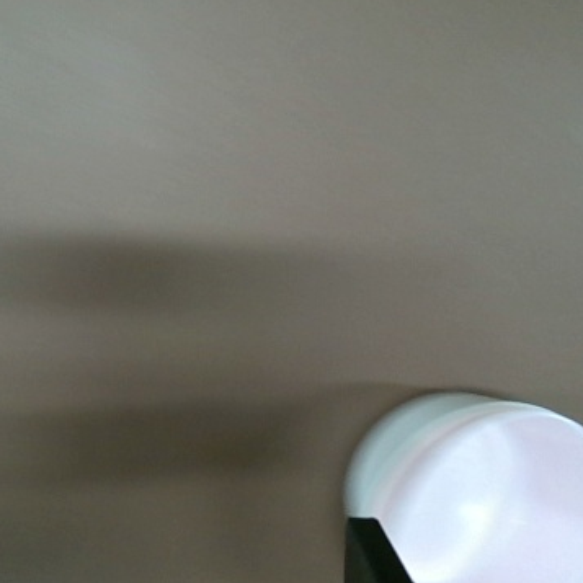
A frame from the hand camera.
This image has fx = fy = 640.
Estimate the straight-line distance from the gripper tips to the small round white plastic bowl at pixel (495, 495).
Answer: ~22.5 cm.
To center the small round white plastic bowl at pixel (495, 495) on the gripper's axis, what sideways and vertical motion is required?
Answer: 15.9 cm to the right and 5.5 cm down.
